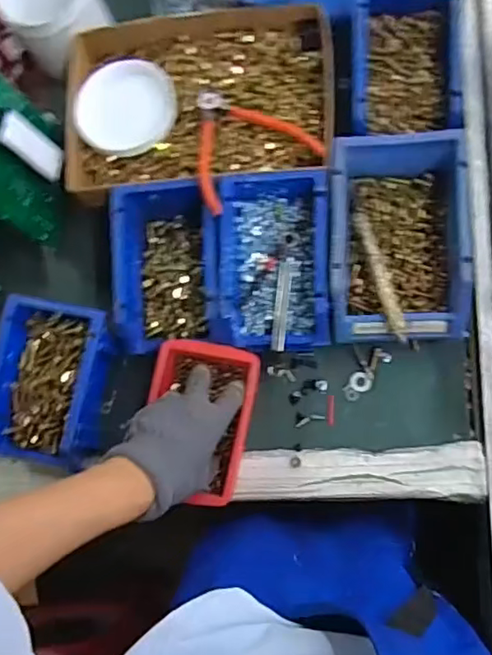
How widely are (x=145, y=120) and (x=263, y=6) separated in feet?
0.518

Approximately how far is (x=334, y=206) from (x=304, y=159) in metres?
0.076

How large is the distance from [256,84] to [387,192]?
17.2 cm

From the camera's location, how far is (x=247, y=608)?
379mm

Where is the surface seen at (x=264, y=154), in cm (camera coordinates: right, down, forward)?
(1.9, -16.7, 60.9)

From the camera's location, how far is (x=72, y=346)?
613 millimetres

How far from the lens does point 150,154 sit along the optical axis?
638 millimetres

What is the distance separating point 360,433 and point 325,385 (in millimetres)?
60

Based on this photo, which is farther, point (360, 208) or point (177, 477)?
point (360, 208)

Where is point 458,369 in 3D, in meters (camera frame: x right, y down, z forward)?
(0.210, 0.042, 0.574)

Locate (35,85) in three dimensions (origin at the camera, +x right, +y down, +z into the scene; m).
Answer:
(-0.241, -0.275, 0.736)

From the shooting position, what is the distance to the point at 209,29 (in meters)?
0.645

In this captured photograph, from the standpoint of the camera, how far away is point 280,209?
0.612 metres

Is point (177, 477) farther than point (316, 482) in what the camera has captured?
No

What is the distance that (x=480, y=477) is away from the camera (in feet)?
1.810

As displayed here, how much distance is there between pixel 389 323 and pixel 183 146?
0.916 ft

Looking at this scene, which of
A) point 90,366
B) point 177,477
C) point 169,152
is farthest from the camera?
point 169,152

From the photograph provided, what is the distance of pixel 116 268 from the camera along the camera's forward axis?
0.585 meters

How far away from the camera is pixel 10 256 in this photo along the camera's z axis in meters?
0.670

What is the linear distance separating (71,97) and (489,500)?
58.6 cm

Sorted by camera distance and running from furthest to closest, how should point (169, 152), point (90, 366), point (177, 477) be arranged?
point (169, 152), point (90, 366), point (177, 477)

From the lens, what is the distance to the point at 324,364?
23.75 inches

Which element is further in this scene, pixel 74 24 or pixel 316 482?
pixel 74 24
